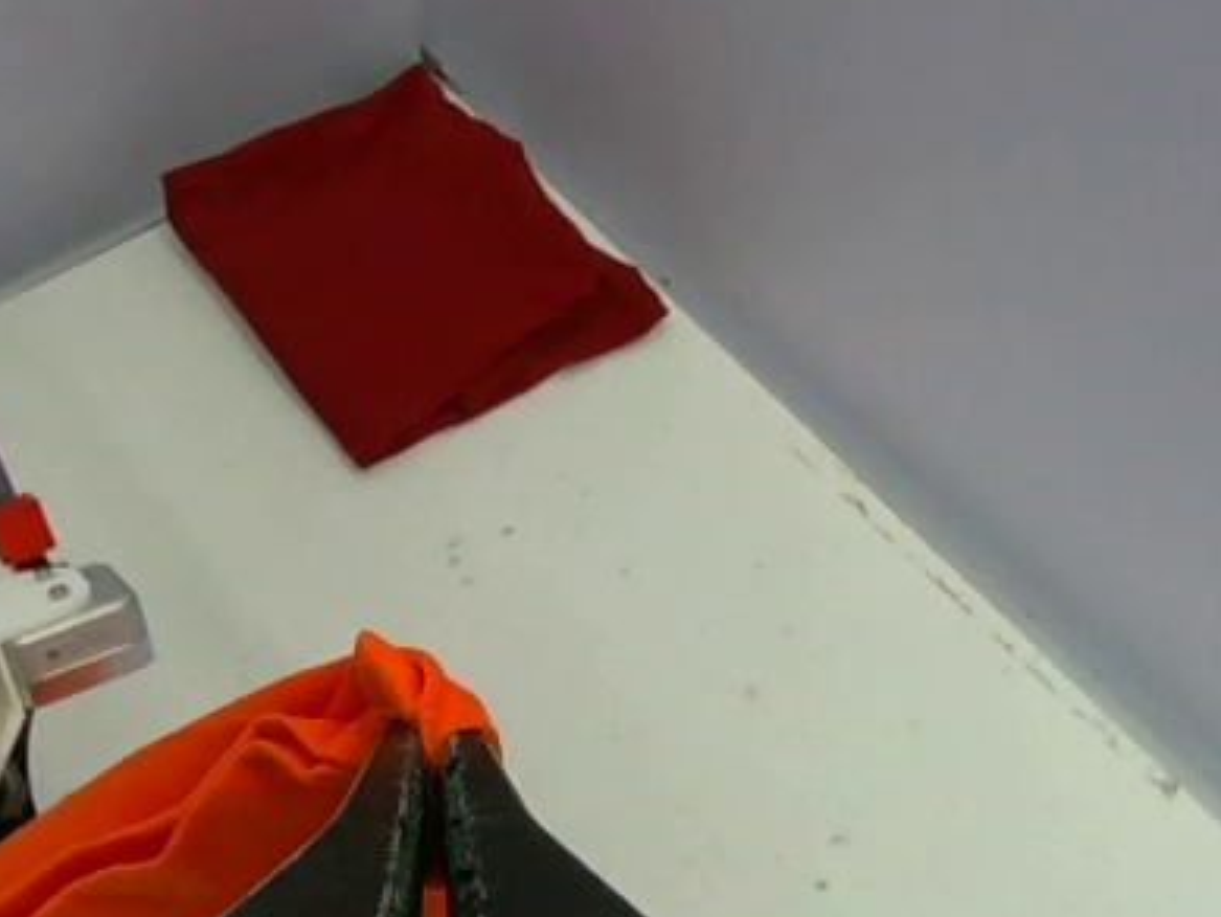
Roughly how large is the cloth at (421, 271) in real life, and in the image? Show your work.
True size ≈ 22.7 cm
Edge pixels: (304, 121), (516, 393)
Apparent size = √((516 - 304)² + (393 - 121)²) = 345 px
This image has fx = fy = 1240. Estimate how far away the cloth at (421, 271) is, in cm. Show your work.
Depth = focal length · true size / apparent size = 1240 · 22.7 / 345 = 81.6 cm
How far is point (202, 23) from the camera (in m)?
0.77
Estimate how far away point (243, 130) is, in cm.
86.0
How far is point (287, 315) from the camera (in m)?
0.75
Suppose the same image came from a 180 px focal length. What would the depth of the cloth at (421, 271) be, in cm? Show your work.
Depth = focal length · true size / apparent size = 180 · 22.7 / 345 = 11.8 cm
